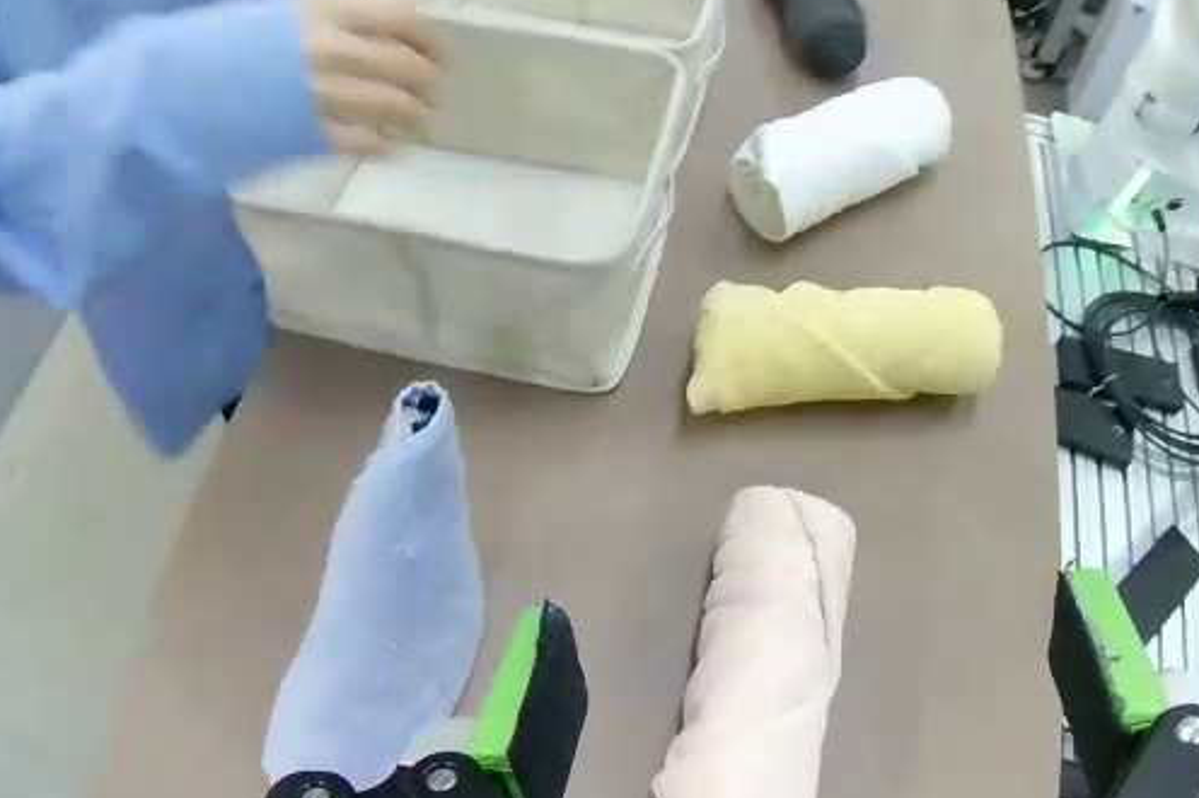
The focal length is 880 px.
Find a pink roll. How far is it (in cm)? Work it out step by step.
Position in the image: (765, 673)
Opposite edges: (693, 672), (831, 697)
Apparent size = sqrt((831 - 693)^2 + (697 - 672)^2) = 140 px
Real size ≈ 7.7 cm
Distance from the camera = focal length * real size / apparent size = 880 * 7.7 / 140 = 48.4 cm
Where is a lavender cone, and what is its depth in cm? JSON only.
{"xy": [385, 603], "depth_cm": 40.2}
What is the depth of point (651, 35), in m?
0.852
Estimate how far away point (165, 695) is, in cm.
43.4
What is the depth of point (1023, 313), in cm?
71.6
